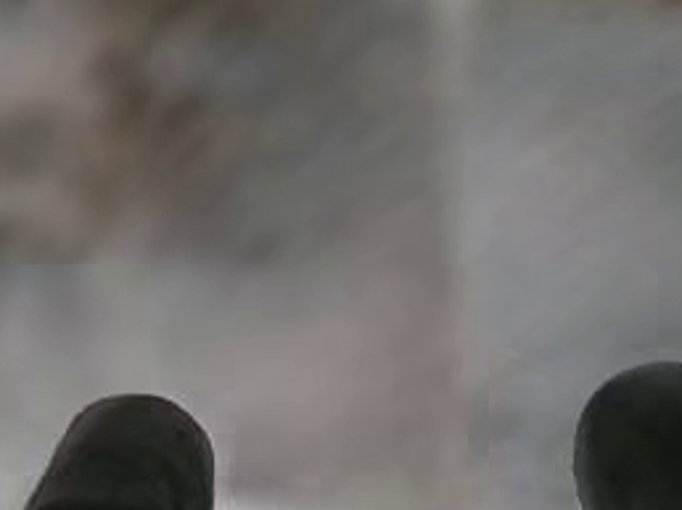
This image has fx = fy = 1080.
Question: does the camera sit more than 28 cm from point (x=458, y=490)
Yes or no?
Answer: yes

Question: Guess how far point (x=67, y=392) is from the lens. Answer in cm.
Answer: 63.8 cm

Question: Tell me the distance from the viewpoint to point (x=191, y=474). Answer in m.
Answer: 0.093 m

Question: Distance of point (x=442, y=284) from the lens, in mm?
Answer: 626 mm

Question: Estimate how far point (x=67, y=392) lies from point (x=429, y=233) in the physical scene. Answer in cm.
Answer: 23.5 cm

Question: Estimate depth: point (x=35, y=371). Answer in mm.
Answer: 642 mm

